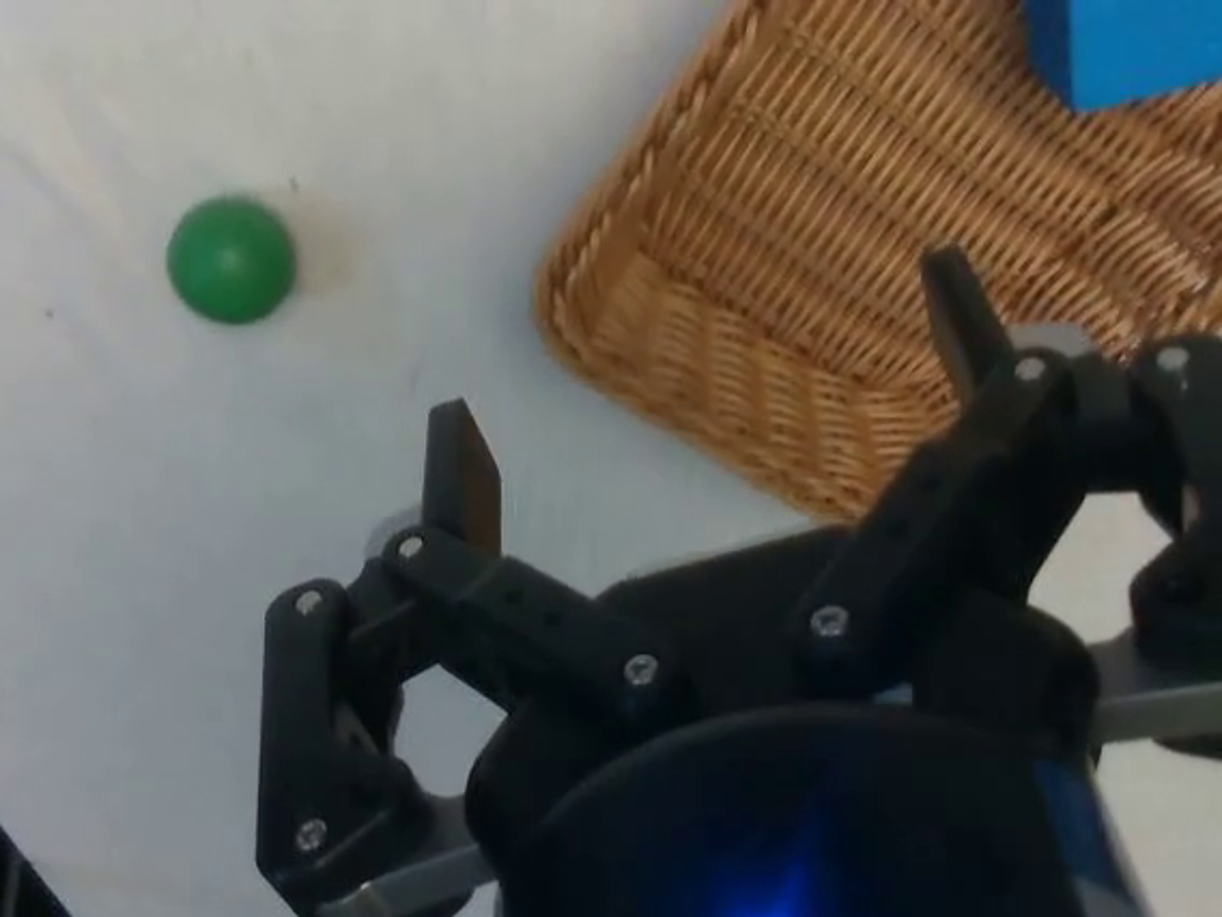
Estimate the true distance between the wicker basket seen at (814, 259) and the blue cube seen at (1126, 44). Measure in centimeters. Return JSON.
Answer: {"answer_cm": 12.1}
